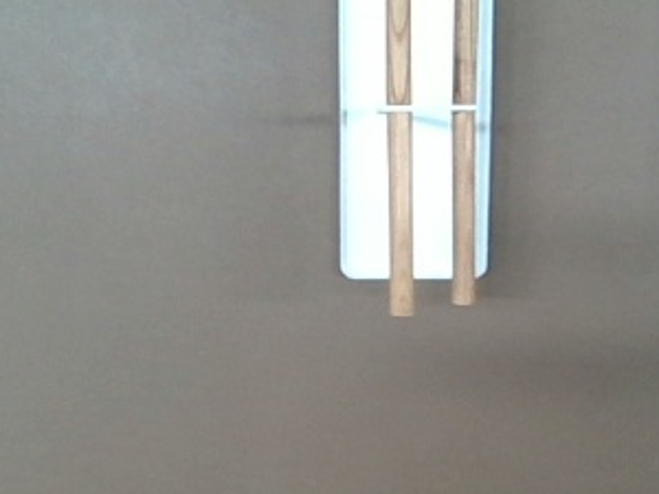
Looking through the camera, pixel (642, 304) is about 0.622 m away.
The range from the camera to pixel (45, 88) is 0.625 m.
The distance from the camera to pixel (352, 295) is 0.634 m.
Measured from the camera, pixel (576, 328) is 0.627 m away.
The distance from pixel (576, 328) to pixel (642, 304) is 0.052 m.
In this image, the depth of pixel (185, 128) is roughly 0.624 m.
